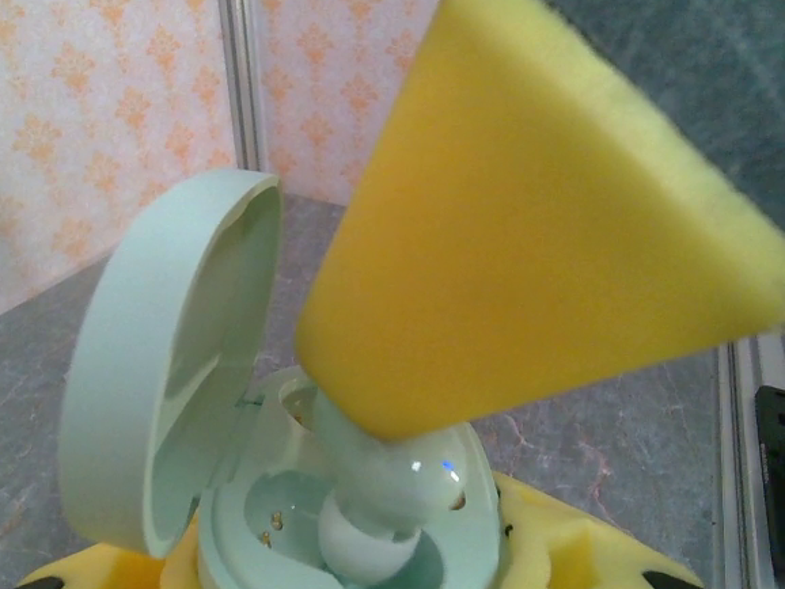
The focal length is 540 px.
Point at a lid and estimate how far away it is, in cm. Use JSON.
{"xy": [174, 323], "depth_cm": 4.4}
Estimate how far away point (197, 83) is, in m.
0.784
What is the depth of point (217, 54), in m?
0.804
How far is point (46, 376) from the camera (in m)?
0.514
